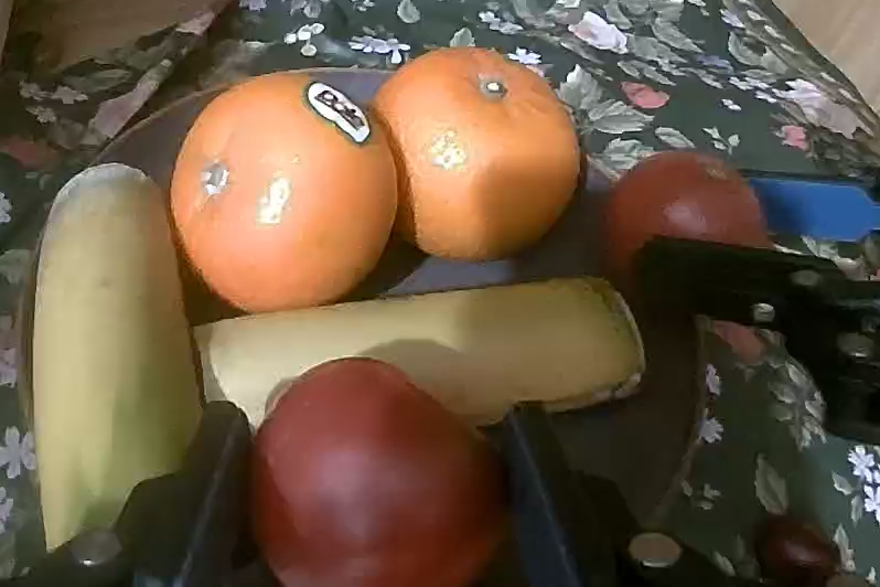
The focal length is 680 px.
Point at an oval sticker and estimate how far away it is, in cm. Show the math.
Pixel: (339, 109)
Edge pixels: (308, 86), (370, 134)
Size in the image = √((370 − 308)² + (134 − 86)²) = 78 px
Real size ≈ 1.9 cm
Distance = focal length × real size / size in the image = 680 × 1.9 / 78 = 16.6 cm
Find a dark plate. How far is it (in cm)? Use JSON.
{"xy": [633, 443], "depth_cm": 16.9}
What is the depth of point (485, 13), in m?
0.35
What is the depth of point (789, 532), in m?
0.15
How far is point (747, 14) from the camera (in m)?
0.41
